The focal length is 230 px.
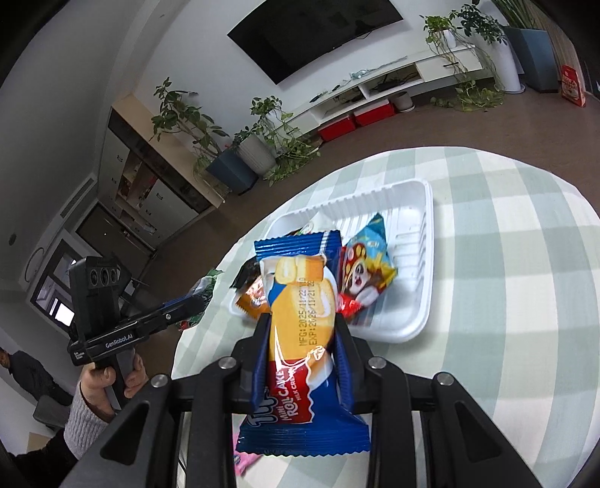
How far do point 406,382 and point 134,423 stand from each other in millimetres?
95

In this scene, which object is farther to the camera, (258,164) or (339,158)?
(258,164)

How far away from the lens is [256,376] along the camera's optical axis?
2.95 inches

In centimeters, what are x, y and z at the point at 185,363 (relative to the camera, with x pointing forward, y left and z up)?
(36.0, 22.1, -22.5)

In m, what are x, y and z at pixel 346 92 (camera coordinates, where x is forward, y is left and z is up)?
(1.783, -0.421, 1.409)

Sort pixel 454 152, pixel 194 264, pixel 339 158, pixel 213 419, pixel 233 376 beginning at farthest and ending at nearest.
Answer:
pixel 194 264 > pixel 339 158 > pixel 454 152 > pixel 233 376 > pixel 213 419

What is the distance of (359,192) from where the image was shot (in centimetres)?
31.4

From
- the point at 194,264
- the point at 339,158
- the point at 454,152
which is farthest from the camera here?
the point at 194,264

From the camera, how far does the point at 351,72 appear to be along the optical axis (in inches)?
66.24

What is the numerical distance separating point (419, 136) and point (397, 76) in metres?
0.745

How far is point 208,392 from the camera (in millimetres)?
60

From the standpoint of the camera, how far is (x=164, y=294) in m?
2.447

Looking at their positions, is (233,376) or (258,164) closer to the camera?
(233,376)

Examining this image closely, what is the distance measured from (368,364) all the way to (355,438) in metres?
0.046

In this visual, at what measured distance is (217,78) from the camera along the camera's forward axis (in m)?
1.946

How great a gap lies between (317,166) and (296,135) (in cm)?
46.4

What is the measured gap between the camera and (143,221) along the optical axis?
4.212 meters

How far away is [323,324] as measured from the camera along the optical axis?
0.352ft

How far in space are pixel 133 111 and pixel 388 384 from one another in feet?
12.039

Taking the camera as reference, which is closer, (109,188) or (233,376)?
(233,376)

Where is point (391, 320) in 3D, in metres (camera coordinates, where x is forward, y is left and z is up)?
(0.200, -0.088, -0.072)

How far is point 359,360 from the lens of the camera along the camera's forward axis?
8.1 centimetres

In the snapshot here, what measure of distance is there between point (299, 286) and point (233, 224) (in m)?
2.331
